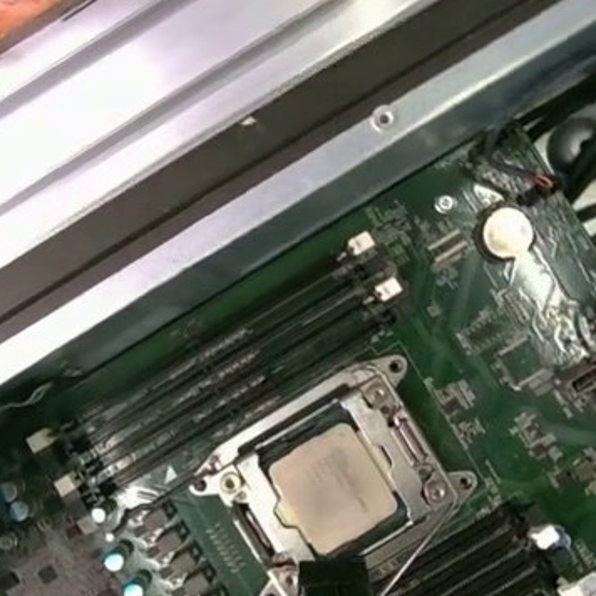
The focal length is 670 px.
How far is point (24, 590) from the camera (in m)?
0.275
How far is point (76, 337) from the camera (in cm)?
12.5
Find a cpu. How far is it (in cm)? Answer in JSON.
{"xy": [333, 488], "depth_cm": 26.5}
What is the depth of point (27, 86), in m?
0.294
